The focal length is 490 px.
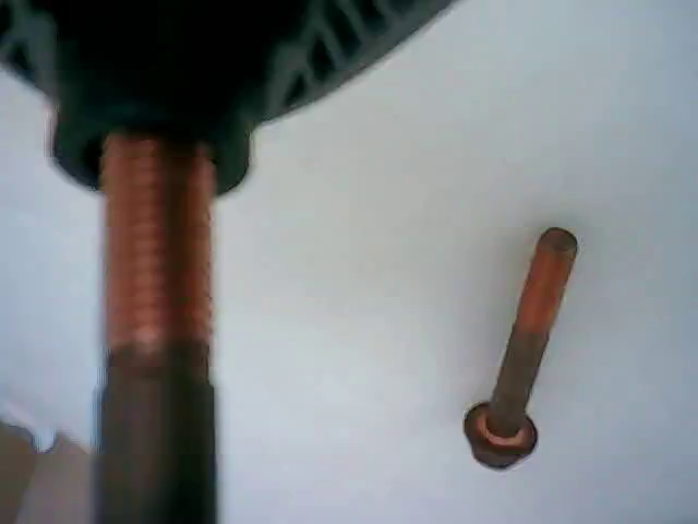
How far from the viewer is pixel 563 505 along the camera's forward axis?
221 millimetres

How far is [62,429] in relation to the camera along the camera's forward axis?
22.8 centimetres

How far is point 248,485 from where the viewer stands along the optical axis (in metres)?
0.229

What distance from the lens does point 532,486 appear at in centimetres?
22.2

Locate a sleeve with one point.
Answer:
[230, 164]
